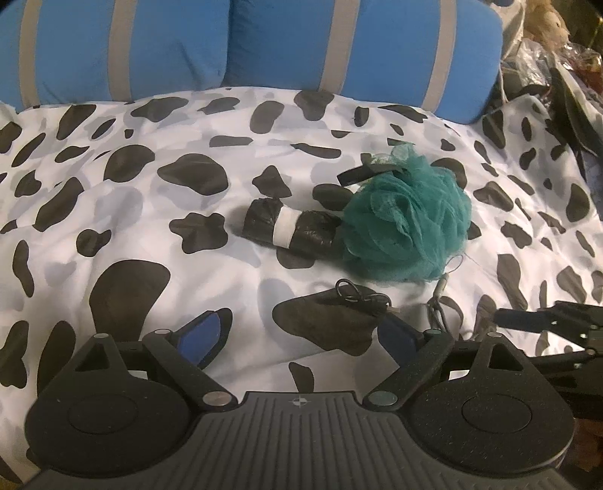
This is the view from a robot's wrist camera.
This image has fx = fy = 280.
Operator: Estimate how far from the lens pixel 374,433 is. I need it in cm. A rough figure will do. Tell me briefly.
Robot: The camera is separated from pixel 374,433 by 5cm.
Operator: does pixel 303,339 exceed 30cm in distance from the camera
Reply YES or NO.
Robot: NO.
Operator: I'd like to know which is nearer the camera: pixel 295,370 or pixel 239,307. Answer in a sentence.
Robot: For pixel 295,370 versus pixel 239,307, closer to the camera is pixel 295,370.
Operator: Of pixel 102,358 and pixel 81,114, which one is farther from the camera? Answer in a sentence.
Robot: From the camera's viewpoint, the farther of pixel 81,114 and pixel 102,358 is pixel 81,114.
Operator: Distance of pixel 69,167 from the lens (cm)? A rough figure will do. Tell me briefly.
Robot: The scene depth at pixel 69,167 is 28cm.
